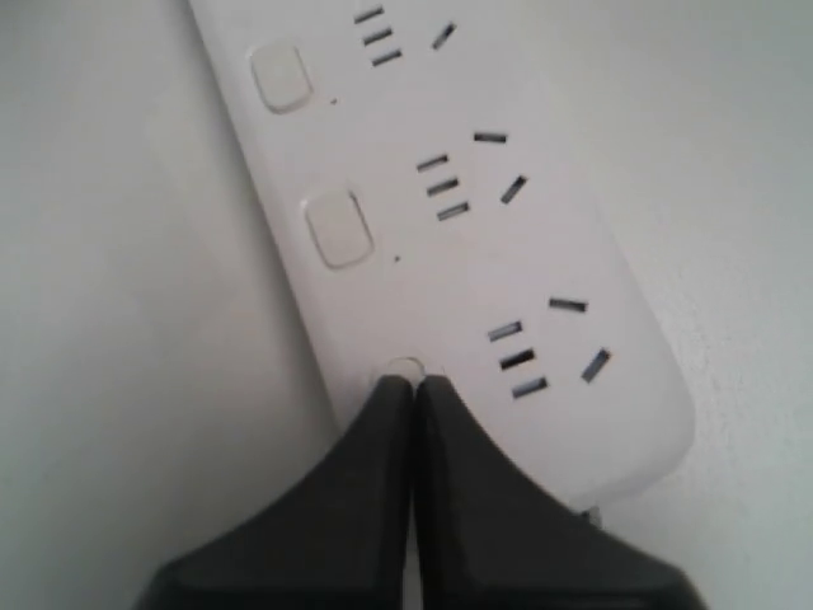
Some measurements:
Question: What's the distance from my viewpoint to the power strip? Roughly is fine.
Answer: 139 mm

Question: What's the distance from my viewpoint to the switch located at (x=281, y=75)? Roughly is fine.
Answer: 154 mm

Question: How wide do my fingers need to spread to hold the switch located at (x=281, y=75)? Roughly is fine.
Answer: 12 mm

